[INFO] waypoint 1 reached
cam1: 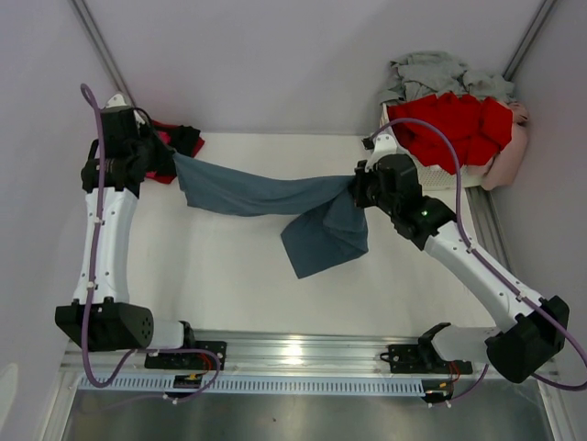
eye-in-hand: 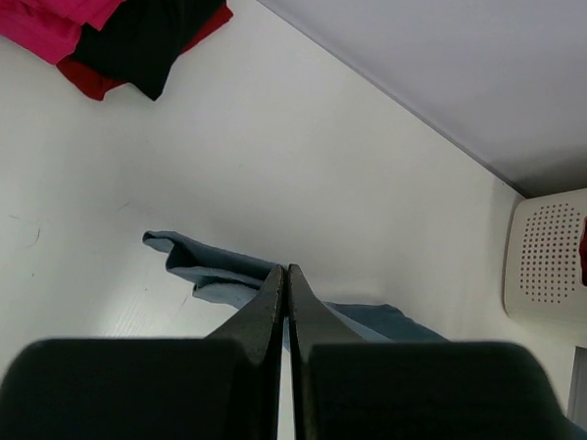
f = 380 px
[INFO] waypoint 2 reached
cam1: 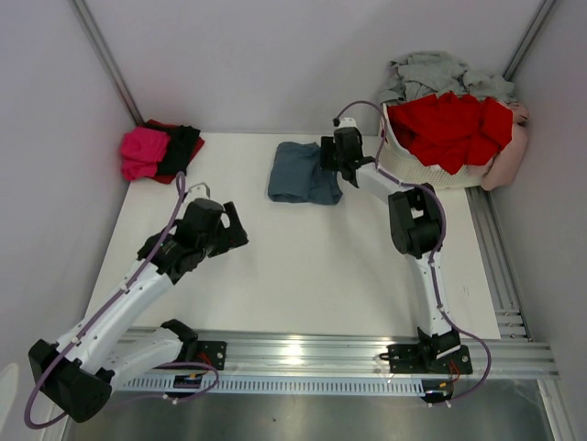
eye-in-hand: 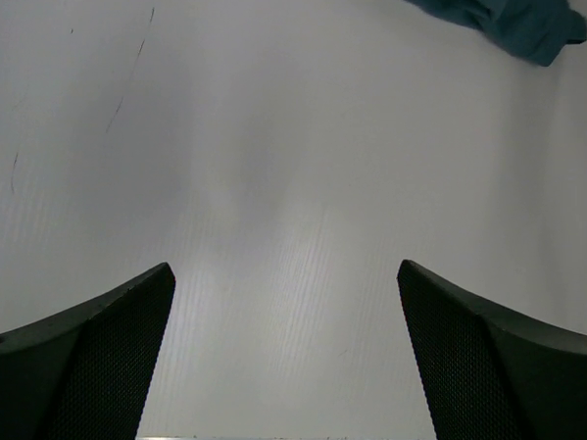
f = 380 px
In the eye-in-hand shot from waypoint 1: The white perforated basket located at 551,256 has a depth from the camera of 625 mm.
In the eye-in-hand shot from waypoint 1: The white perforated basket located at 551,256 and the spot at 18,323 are 738 mm apart.
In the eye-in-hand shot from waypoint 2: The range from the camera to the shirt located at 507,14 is 338 mm.
